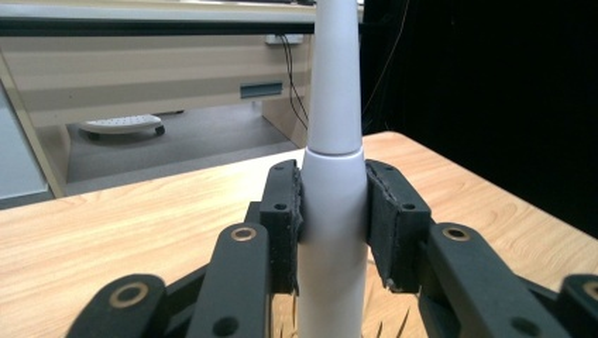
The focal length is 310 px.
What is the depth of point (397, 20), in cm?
116.2
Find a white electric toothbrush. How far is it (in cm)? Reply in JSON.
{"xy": [334, 211], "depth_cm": 9.2}
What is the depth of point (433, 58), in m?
1.259
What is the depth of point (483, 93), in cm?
109.4
